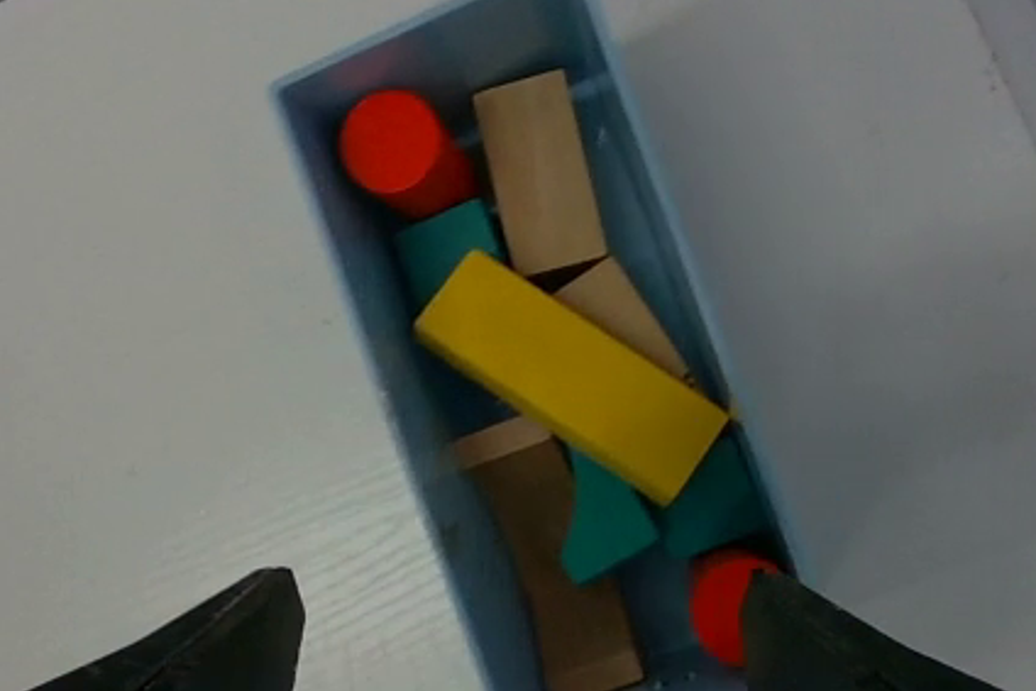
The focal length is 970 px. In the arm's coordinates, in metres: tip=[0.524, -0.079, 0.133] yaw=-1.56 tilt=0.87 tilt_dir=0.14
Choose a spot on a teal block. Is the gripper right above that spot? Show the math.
Teal block: pixel (612, 528)
Where the gripper would land: (577, 540)
Gap right in the image ≈ 0.009 m
Gap up in the image ≈ 0.003 m
Image right, in the arm's axes = (cos(yaw), sin(yaw)) = (cos(-1.56), sin(-1.56)) = (0.011, -1.000)
Image up, in the arm's axes = (-sin(yaw), cos(yaw)) = (1.000, 0.011)
Move = gap right · image right + gap up · image up = 0.009 · (0.011, -1.000) + 0.003 · (1.000, 0.011) = (0.003, -0.009) m
New position = tip + move = (0.524, -0.079) + (0.003, -0.009) = (0.527, -0.088) m
Length of the move = √(0.003² + (-0.009)²) = 0.009 m
Lined up (within 0.02 m)? 0.009 < 0.02, so yes
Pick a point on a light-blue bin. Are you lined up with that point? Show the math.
Light-blue bin: pixel (531, 23)
Where the gripper would land: (577, 540)
Gap right in the image ≈ -0.007 m
Gap up in the image ≈ 0.120 m
Image right, in the arm's axes = (cos(yaw), sin(yaw)) = (cos(-1.56), sin(-1.56)) = (0.011, -1.000)
Image up, in the arm's axes = (-sin(yaw), cos(yaw)) = (1.000, 0.011)
Move = gap right · image right + gap up · image up = -0.007 · (0.011, -1.000) + 0.120 · (1.000, 0.011) = (0.120, 0.008) m
New position = tip + move = (0.524, -0.079) + (0.120, 0.008) = (0.644, -0.071) m
Length of the move = √(0.120² + 0.008²) = 0.120 m
Lined up (within 0.02 m)? 0.120 ≥ 0.02, so no
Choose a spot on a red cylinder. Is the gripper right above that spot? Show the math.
Red cylinder: pixel (401, 155)
Where the gripper would land: (577, 540)
Gap right in the image ≈ -0.037 m
Gap up in the image ≈ 0.091 m
Image right, in the arm's axes = (cos(yaw), sin(yaw)) = (cos(-1.56), sin(-1.56)) = (0.011, -1.000)
Image up, in the arm's axes = (-sin(yaw), cos(yaw)) = (1.000, 0.011)
Move = gap right · image right + gap up · image up = -0.037 · (0.011, -1.000) + 0.091 · (1.000, 0.011) = (0.091, 0.038) m
New position = tip + move = (0.524, -0.079) + (0.091, 0.038) = (0.615, -0.041) m
Length of the move = √(0.091² + 0.038²) = 0.099 m
Lined up (within 0.02 m)? 0.099 ≥ 0.02, so no
